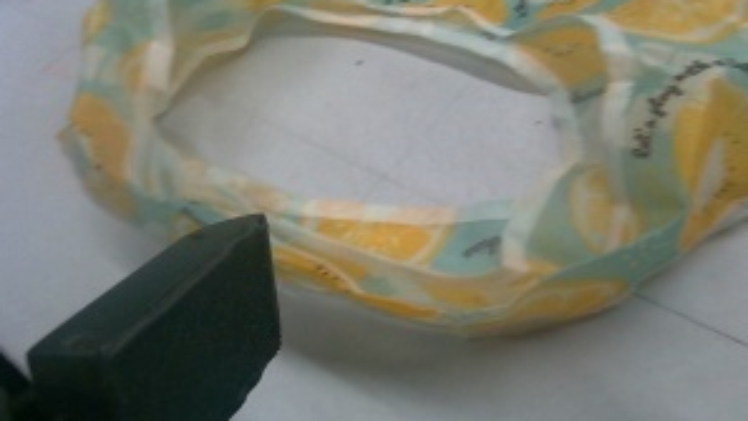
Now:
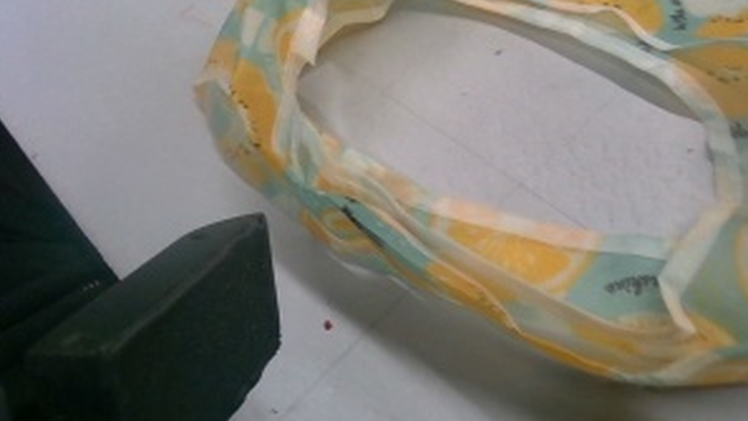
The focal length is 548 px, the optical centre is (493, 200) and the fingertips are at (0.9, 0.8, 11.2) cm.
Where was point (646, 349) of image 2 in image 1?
[490, 296]
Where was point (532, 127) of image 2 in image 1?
[393, 124]
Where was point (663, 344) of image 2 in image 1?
[500, 286]
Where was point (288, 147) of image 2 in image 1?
[146, 173]
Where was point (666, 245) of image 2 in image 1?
[513, 206]
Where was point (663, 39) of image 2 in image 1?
[507, 27]
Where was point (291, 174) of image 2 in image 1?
[152, 199]
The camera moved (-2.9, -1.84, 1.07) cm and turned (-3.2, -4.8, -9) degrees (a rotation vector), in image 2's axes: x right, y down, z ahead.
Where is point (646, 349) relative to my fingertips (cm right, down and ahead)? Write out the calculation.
Match in image 1: (490, 296)
Lens distortion: small
With the camera's turn undone = (490, 296) rotated by (3.2, 4.8, 9) degrees = (523, 267)
Shift in x = 523 - 646 = -123 px
Pixels from centre = 523 - 493 = 30 px
Depth = (focal length * move right - pixels from centre * move ahead) / shift = (548 * (-2.9) - 30 * 1.07) / (-123) = (-1589.2 - 32.1) / (-123) = -1621.3 / (-123) = 13.2 cm
Right of the camera = (x - centre x) * depth / focal length = (646 - 493) * 13.2 / 548 = 3.7 cm
Down from the camera = (y - centre y) * depth / focal length = (349 - 200) * 13.2 / 548 = 3.6 cm
Offset = (right, down, depth) - fingertips = (3.7, 3.6, 13.2) - (0.9, 0.8, 11.2) = (2.8, 2.8, 2.0) cm
Between the fingers? no
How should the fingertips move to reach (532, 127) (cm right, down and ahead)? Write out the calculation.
Match in image 1: (393, 124)
Lens distortion: small
With the camera's turn undone = (393, 124) rotated by (3.2, 4.8, 9) degrees = (454, 82)
Shift in x = 454 - 532 = -78 px
Pixels from centre = 454 - 493 = -39 px
Depth = (focal length * move right - pixels from centre * move ahead) / shift = (548 * (-2.9) - (-39) * 1.07) / (-78) = (-1589.2 - (-41.73)) / (-78) = -1547.47 / (-78) = 19.8 cm
Right of the camera = (x - centre x) * depth / focal length = (532 - 493) * 19.8 / 548 = 1.4 cm
Down from the camera = (y - centre y) * depth / focal length = (127 - 200) * 19.8 / 548 = -2.6 cm
Offset = (right, down, depth) - fingertips = (1.4, -2.6, 19.8) - (0.9, 0.8, 11.2) = (0.5, -3.4, 8.6) cm
Between the fingers? no
